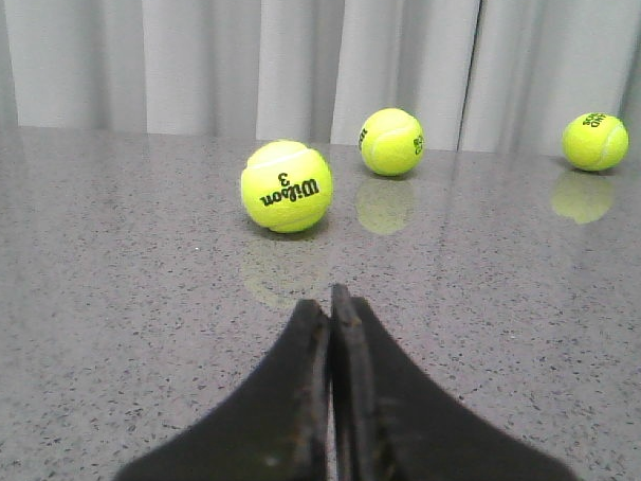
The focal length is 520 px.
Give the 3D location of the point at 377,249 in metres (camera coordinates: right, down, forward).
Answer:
(0.042, 0.007, 0.381)

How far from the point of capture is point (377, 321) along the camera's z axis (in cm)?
10.8

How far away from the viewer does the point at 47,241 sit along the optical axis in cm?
37.5

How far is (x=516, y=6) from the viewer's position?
58.8 cm

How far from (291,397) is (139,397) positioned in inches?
7.07

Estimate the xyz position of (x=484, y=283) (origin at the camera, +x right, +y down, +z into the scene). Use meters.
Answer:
(0.107, 0.028, 0.339)

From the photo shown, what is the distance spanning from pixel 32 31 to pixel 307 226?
0.457 m

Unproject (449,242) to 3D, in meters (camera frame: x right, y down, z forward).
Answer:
(0.098, 0.001, 0.396)

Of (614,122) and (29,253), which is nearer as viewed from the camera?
(29,253)

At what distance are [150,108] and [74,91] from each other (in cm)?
9.7

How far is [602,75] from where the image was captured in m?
0.628

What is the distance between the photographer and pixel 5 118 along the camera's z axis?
65.2 cm

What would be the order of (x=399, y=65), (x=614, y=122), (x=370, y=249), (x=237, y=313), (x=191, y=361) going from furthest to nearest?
1. (x=399, y=65)
2. (x=614, y=122)
3. (x=370, y=249)
4. (x=237, y=313)
5. (x=191, y=361)

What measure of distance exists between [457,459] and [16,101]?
2.370 ft

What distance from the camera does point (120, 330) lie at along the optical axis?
0.280 meters

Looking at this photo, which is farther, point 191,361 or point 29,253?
point 29,253

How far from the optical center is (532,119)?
659 mm

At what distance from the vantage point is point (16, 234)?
38.2 centimetres

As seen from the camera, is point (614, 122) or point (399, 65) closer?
point (614, 122)

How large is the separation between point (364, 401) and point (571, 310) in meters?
0.273

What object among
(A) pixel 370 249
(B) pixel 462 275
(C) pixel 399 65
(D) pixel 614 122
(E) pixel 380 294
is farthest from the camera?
(C) pixel 399 65

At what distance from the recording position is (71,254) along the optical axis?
14.07 inches

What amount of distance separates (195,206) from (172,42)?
0.272 m
